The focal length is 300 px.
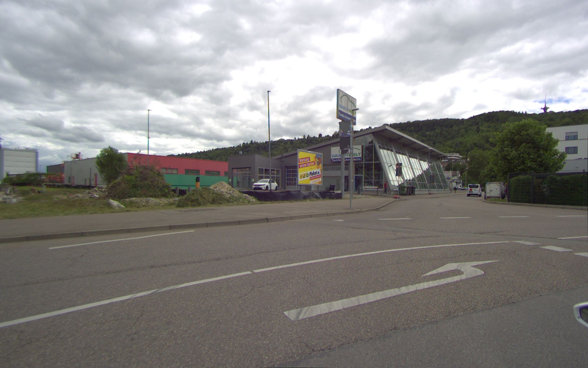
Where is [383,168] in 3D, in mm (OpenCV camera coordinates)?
(12538, -2407, 43312)

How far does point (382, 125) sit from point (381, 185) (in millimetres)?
9126

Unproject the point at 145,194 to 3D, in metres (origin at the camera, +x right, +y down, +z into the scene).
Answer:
(-9.83, 0.55, 19.59)

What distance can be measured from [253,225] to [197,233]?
1.85m

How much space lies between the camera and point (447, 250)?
21.5 feet

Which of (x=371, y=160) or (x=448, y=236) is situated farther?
(x=371, y=160)

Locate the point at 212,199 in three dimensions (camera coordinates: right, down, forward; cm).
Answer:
(-428, 63, 1539)

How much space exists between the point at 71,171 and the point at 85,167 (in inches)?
360

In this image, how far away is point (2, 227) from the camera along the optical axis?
7.81 m

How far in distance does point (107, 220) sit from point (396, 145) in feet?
166

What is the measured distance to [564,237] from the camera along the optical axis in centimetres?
841

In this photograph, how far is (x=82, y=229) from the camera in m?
7.69

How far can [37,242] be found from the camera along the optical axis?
267 inches

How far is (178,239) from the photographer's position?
7.18 meters

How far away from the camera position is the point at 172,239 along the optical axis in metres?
7.24

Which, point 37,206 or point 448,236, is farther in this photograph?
point 37,206

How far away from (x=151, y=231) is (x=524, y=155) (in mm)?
37981

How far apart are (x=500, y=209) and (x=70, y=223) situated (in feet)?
59.4

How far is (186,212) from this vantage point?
11411 millimetres

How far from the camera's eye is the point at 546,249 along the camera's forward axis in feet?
22.1

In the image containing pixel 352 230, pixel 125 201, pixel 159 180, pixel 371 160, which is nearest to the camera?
pixel 352 230

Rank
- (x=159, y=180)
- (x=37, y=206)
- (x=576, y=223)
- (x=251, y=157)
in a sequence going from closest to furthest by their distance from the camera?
(x=576, y=223), (x=37, y=206), (x=159, y=180), (x=251, y=157)

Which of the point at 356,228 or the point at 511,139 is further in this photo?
the point at 511,139
